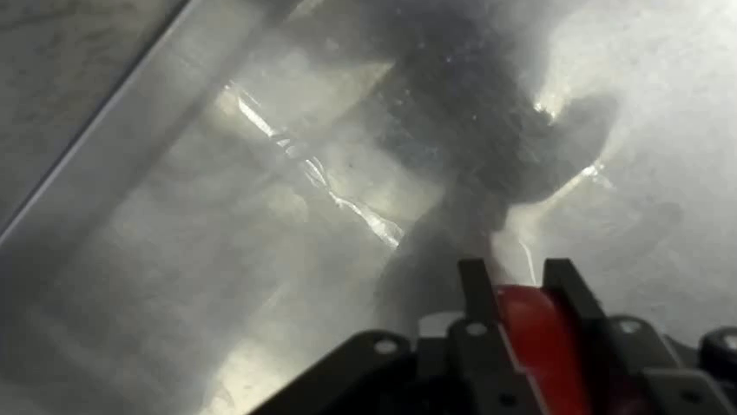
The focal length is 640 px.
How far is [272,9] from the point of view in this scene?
0.20 meters

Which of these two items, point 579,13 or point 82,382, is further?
point 82,382

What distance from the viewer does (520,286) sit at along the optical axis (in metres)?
0.16

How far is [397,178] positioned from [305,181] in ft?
0.10

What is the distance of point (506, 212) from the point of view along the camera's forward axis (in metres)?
0.21

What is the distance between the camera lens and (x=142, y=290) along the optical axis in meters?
0.23

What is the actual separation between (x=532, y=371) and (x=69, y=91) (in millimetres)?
136

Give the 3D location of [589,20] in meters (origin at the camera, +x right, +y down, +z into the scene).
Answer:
(0.066, -0.056, 0.188)

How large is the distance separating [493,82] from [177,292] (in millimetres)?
132

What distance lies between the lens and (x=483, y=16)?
0.624 ft

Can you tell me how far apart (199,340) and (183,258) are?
1.31 inches

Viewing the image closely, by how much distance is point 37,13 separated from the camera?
12.5 centimetres

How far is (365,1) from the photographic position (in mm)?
192

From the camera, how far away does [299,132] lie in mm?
207

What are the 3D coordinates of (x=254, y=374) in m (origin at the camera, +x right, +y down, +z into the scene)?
(-0.042, 0.063, 0.241)

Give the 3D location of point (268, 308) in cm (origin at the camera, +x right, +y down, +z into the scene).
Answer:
(-3.6, 3.6, 23.0)

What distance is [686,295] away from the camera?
0.21 metres

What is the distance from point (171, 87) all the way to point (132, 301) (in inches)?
3.17

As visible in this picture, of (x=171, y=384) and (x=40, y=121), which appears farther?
(x=171, y=384)

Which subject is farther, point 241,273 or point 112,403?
point 112,403

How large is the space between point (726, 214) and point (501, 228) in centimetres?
7.3

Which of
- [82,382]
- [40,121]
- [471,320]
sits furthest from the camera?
[82,382]

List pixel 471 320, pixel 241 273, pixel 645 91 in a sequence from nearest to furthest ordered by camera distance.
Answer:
pixel 471 320, pixel 645 91, pixel 241 273
